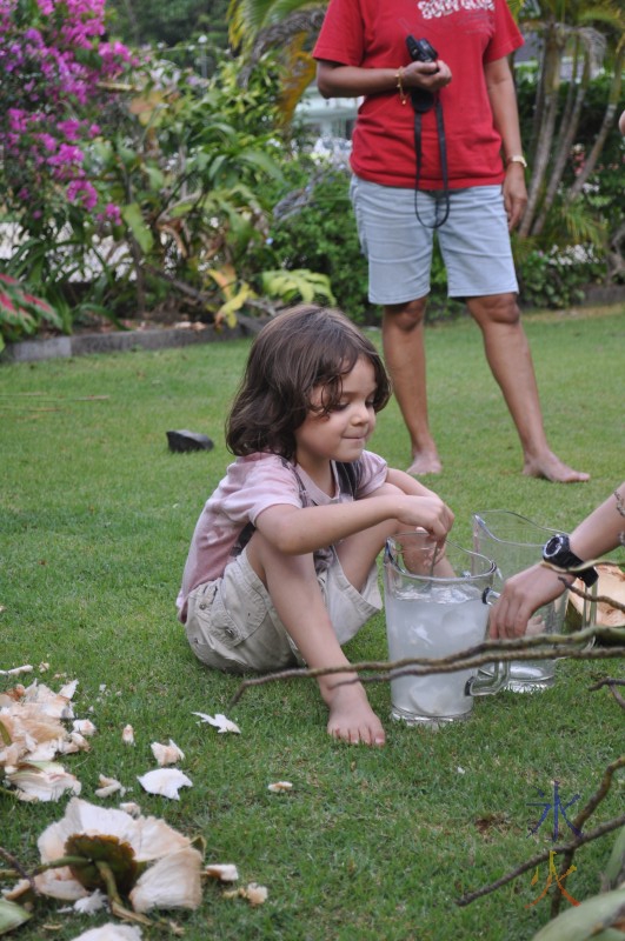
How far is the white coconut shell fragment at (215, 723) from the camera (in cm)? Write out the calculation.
Opposite edges: (193, 714), (240, 733)
Actual size ~ 10.5 cm
Size in pixels = sqrt((240 - 193)**2 + (733 - 714)**2) = 51 px
Focal length ~ 1170 px
Distance from the camera = focal length * actual size / size in pixels = 1170 * 10.5 / 51 = 240.9 cm
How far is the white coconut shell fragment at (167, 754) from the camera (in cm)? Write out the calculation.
Opposite edges: (152, 753), (184, 753)
Actual size ~ 6.2 cm
Size in pixels = 184 - 152 = 32 px
Distance from the camera = focal length * actual size / size in pixels = 1170 * 6.2 / 32 = 226.7 cm
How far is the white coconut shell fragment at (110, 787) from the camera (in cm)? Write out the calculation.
Opposite edges: (98, 784), (125, 792)
Actual size ~ 5.0 cm
Size in pixels = sqrt((125 - 98)**2 + (792 - 784)**2) = 28 px
Distance from the camera = focal length * actual size / size in pixels = 1170 * 5.0 / 28 = 208.9 cm
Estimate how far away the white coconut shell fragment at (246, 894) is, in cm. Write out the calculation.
Opposite edges: (225, 891), (264, 903)
Actual size ~ 6.3 cm
Size in pixels = sqrt((264 - 225)**2 + (903 - 891)**2) = 41 px
Distance from the camera = focal length * actual size / size in pixels = 1170 * 6.3 / 41 = 179.8 cm
